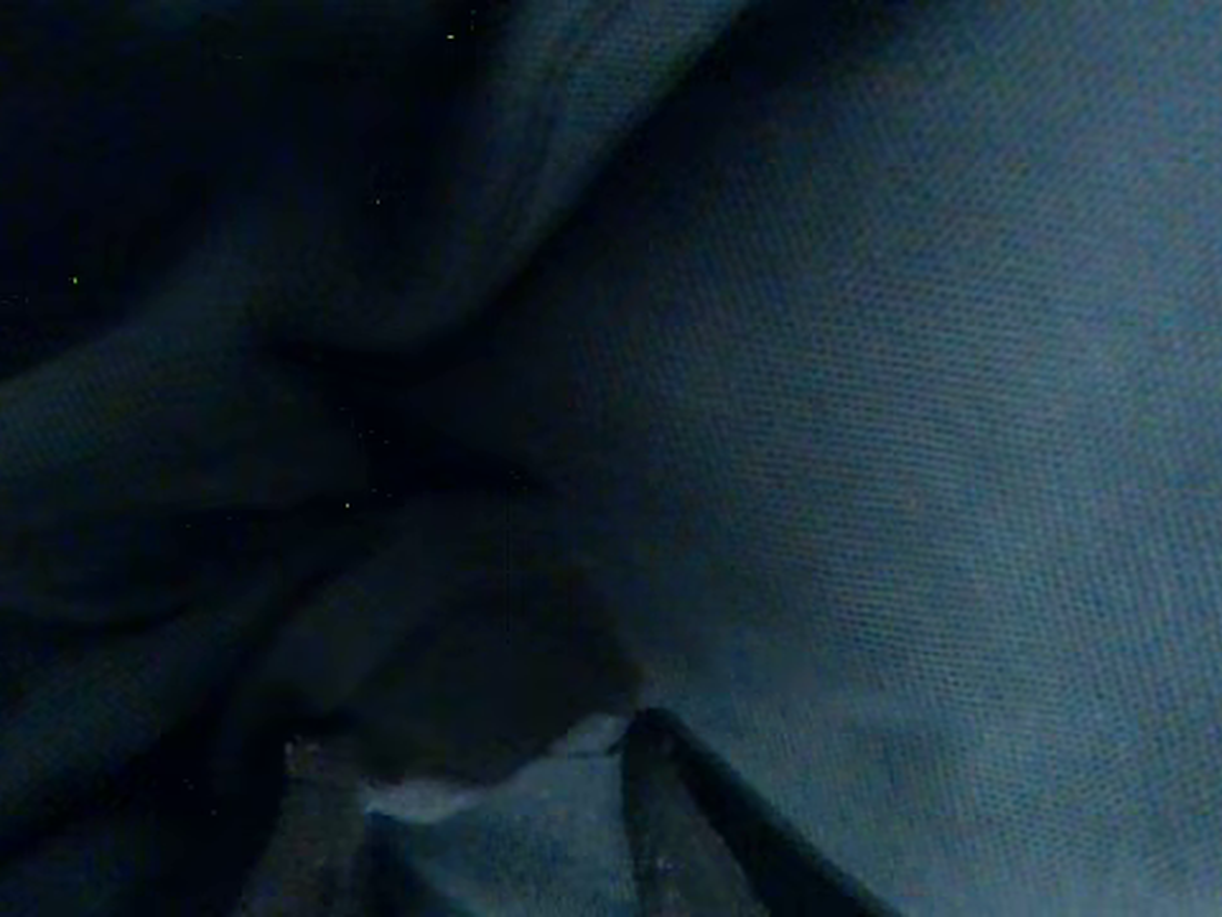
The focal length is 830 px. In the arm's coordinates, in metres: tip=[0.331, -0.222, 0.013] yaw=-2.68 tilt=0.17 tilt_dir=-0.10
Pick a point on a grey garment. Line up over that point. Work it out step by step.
Grey garment: pixel (856, 327)
Going straight down, the gripper lands at: (485, 741)
Offset right in the picture ~ 0.034 m
Offset up in the picture ~ 0.050 m
Picture right, in the arm's axes = (cos(yaw), sin(yaw)) = (cos(-2.68), sin(-2.68)) = (-0.895, -0.445)
Picture up, in the arm's axes = (-sin(yaw), cos(yaw)) = (0.445, -0.895)
Move = offset right * picture right + offset up * picture up = 0.034 * (-0.895, -0.445) + 0.050 * (0.445, -0.895) = (-0.008, -0.060) m
New position = tip + move = (0.331, -0.222) + (-0.008, -0.060) = (0.323, -0.282) m
Length of the move = sqrt((-0.008)**2 + (-0.060)**2) = 0.061 m
Lined up before the move (within 0.02 m)? 0.061 >= 0.02, so no
